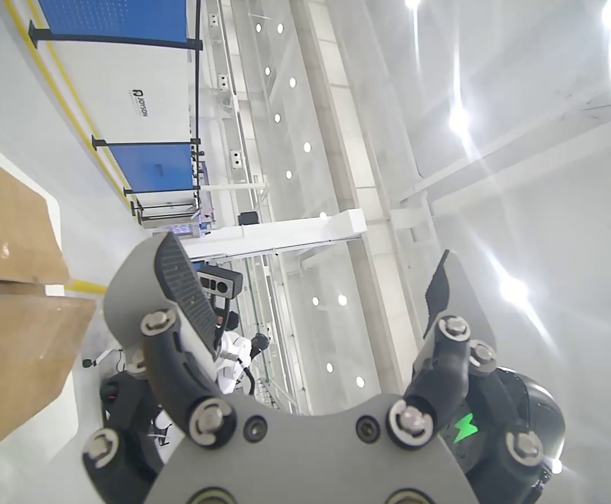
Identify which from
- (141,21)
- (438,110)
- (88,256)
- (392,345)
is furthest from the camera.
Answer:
(392,345)

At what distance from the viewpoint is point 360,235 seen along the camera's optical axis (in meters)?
7.04

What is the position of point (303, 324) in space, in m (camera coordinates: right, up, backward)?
(-0.055, -2.274, -8.501)

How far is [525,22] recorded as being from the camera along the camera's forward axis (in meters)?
3.43

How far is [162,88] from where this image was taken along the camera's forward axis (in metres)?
2.29

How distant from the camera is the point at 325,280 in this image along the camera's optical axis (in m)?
7.93

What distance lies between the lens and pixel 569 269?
3572 millimetres

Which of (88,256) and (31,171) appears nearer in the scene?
(31,171)

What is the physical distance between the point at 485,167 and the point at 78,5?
5.70 meters

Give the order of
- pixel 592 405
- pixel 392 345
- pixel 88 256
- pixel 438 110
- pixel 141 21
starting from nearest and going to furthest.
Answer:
pixel 141 21
pixel 88 256
pixel 592 405
pixel 438 110
pixel 392 345

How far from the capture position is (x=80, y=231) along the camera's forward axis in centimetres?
238.0

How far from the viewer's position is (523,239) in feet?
13.74

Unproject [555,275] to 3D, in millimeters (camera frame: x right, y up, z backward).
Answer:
(3773, -373, -3777)

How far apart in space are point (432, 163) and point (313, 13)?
197.49 inches

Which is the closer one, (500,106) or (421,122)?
(500,106)

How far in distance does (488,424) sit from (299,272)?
28.363 ft

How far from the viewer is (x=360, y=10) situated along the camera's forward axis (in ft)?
19.62

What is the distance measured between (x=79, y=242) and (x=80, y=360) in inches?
38.93

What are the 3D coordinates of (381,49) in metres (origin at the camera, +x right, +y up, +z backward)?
(1.807, 4.867, -6.005)

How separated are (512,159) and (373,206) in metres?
3.18

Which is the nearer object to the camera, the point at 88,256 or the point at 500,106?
the point at 88,256

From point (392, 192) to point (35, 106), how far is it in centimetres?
668.3

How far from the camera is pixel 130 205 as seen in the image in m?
4.15
